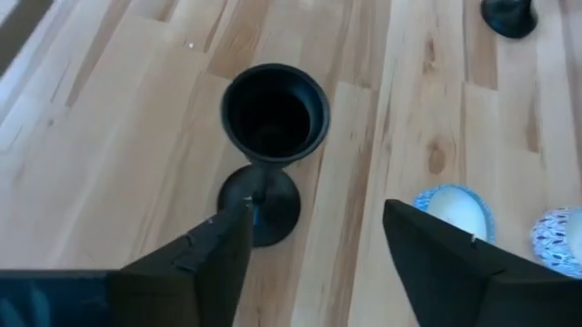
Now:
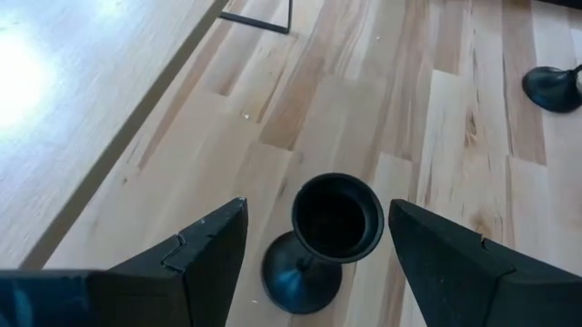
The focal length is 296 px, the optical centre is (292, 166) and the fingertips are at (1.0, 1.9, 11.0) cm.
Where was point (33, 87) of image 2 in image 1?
out of view
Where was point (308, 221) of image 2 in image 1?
[251, 133]
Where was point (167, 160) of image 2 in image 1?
[101, 97]
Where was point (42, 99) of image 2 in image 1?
out of view
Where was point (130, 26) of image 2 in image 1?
out of view
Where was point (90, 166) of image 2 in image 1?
out of view
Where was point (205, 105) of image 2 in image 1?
[140, 33]
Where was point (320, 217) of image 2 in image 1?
[265, 127]
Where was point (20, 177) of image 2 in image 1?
out of view
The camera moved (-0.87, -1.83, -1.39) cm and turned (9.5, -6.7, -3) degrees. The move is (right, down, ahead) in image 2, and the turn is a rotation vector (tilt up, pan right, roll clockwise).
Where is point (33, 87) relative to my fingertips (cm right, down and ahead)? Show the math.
Same point in image 1: out of view, so can't triangulate
Estimated depth: about 15.2 cm
Right of the camera: about -13.5 cm
Down from the camera: about -4.1 cm
From the fingertips = (right, down, depth) - fingertips = (-13.5, -4.1, 15.2) - (1.0, 1.9, 11.0) = (-14.5, -6.0, 4.2) cm
Between the fingers? no
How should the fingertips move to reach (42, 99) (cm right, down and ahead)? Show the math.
Same point in image 1: out of view, so can't triangulate
Estimated depth: about 14.8 cm
Right of the camera: about -12.7 cm
Down from the camera: about -3.4 cm
From the fingertips = (right, down, depth) - fingertips = (-12.7, -3.4, 14.8) - (1.0, 1.9, 11.0) = (-13.7, -5.3, 3.8) cm
Between the fingers? no
